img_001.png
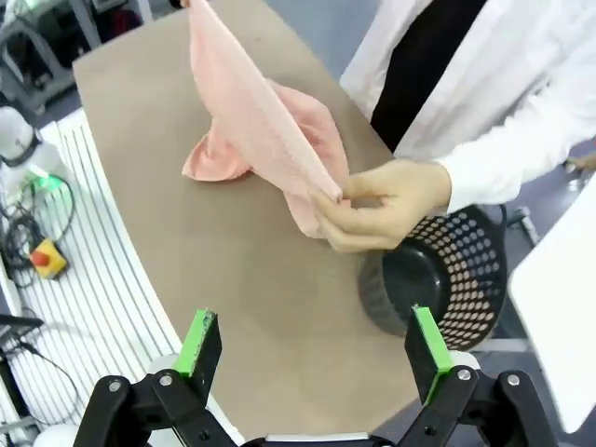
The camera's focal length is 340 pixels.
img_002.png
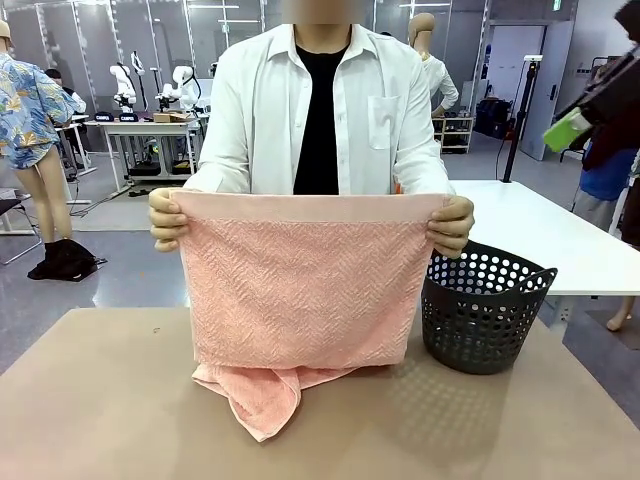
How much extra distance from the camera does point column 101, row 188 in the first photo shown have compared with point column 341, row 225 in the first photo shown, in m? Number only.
0.469

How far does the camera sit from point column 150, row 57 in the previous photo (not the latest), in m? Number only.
0.761

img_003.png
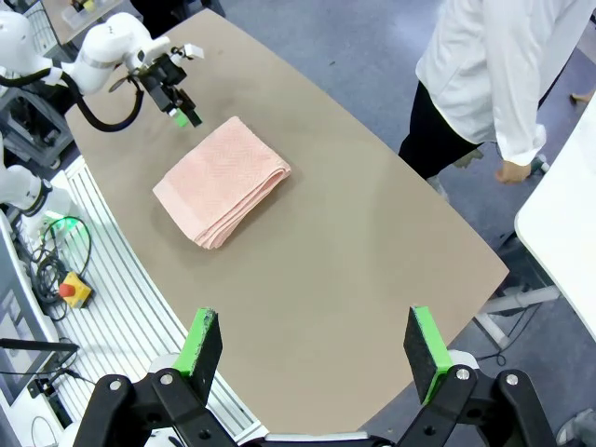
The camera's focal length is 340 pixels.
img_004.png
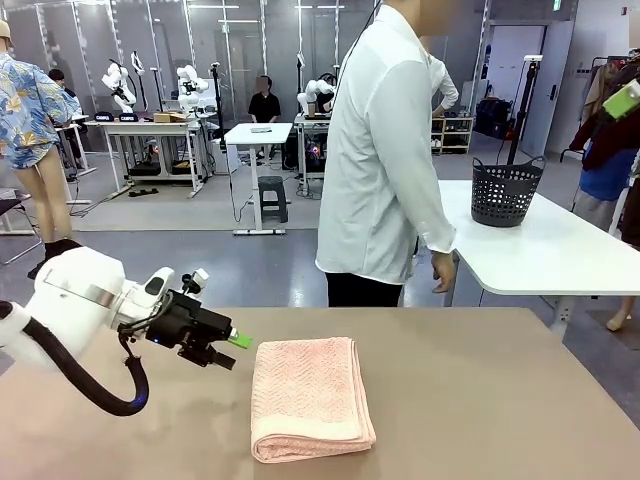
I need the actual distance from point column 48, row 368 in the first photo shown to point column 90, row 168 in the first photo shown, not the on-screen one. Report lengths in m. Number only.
0.556

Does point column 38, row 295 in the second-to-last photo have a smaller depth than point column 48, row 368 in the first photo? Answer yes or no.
no

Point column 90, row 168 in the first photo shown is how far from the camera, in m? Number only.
0.804

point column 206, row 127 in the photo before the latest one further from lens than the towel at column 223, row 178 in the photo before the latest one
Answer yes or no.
yes

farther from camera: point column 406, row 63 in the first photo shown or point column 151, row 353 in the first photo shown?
point column 151, row 353 in the first photo shown

